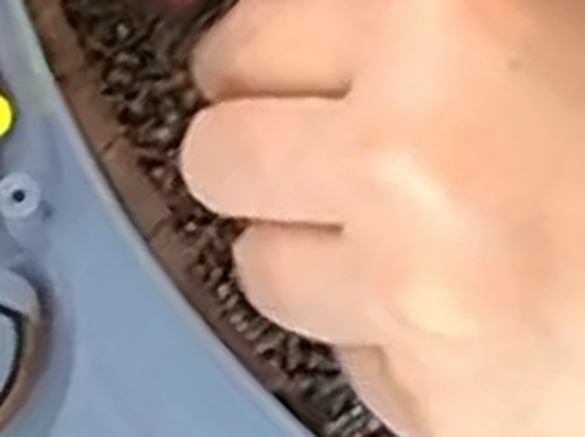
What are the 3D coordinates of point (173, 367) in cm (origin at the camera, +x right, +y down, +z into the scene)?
(-2.0, 2.5, 25.6)

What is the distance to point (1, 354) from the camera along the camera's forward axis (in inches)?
9.91

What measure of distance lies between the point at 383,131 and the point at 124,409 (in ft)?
0.259

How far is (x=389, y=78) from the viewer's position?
20.7cm

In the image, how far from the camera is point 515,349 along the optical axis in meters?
0.205

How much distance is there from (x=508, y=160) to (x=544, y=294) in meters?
0.018

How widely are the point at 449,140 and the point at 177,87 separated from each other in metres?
0.102

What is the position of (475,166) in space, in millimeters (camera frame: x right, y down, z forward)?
(24, -7, 200)

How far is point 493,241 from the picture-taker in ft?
0.656

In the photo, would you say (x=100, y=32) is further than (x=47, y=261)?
Yes

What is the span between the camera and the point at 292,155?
0.217m

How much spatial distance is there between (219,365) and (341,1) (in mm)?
70

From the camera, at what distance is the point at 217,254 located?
0.944ft

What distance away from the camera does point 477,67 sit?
202mm

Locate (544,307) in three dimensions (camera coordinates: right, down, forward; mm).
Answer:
(33, 12, 203)

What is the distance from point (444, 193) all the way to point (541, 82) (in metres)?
0.021

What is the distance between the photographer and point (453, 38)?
20.3cm

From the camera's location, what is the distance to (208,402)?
0.837ft

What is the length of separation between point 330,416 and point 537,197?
0.104 metres
